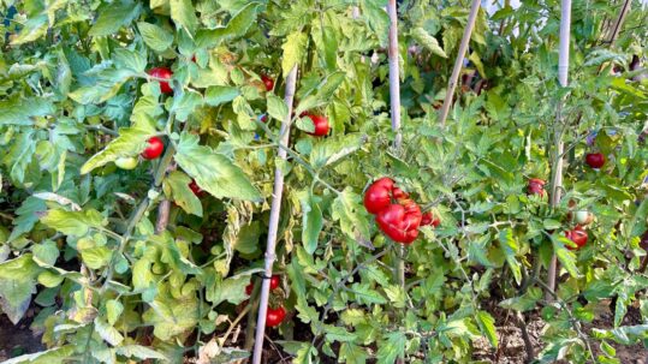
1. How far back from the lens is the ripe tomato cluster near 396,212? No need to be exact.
That's 1.6 meters.
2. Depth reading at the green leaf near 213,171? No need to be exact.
Approximately 1.5 meters.
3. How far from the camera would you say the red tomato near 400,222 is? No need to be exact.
1.6 meters from the camera.
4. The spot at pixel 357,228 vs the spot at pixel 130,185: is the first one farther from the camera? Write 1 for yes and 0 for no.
0
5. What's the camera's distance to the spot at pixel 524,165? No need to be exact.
It's roughly 1.9 meters from the lens.
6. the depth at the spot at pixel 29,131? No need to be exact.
1.7 meters from the camera.
